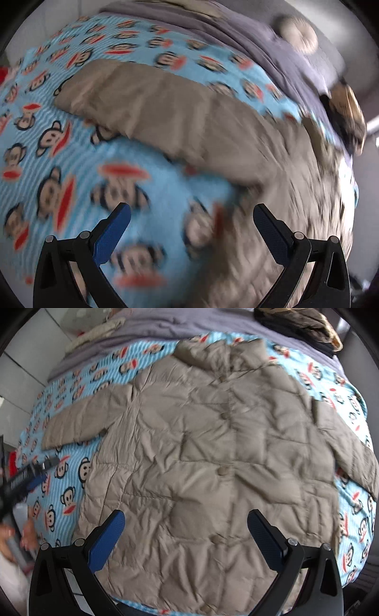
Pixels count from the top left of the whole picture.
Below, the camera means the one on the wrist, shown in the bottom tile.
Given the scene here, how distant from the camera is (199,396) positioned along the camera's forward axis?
0.257 m

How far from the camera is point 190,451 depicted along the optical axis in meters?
0.231

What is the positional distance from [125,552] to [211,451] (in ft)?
0.718

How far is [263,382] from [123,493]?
35.4 centimetres

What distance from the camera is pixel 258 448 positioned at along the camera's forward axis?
21.8cm

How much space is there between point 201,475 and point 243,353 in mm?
280

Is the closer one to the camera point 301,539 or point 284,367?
point 301,539

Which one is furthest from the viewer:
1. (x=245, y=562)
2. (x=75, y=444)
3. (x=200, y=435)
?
(x=75, y=444)

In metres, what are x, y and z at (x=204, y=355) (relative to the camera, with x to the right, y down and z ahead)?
(0.038, -0.247, 0.243)

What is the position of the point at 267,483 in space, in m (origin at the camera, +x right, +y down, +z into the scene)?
(0.124, 0.021, 0.200)

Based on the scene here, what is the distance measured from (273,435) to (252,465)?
74 millimetres

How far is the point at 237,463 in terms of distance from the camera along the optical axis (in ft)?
0.711

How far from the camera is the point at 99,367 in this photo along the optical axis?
1.286 ft

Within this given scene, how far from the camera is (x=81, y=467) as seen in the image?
0.289 metres

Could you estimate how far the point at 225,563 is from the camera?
17.1cm

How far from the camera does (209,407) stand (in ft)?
0.819

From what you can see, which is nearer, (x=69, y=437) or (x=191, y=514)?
(x=191, y=514)
